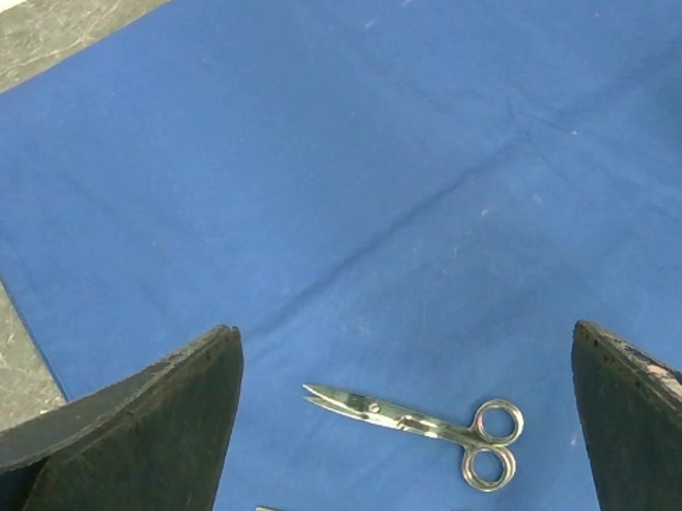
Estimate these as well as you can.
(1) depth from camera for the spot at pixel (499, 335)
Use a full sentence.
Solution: The spot at pixel (499, 335) sits 38.3 centimetres from the camera.
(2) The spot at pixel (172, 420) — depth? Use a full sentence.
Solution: The range from the camera to the spot at pixel (172, 420) is 10.8 centimetres.
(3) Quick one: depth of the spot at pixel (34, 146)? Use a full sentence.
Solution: The spot at pixel (34, 146) appears at a camera distance of 48.9 centimetres.
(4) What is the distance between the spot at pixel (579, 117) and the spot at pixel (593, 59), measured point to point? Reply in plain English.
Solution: Straight-line distance, the spot at pixel (579, 117) to the spot at pixel (593, 59): 5.8 centimetres.
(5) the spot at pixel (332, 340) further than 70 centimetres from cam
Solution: Nope
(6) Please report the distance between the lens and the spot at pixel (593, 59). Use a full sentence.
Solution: The distance between the lens and the spot at pixel (593, 59) is 45.4 centimetres.
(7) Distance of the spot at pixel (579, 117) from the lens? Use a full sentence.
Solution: The spot at pixel (579, 117) sits 43.5 centimetres from the camera.
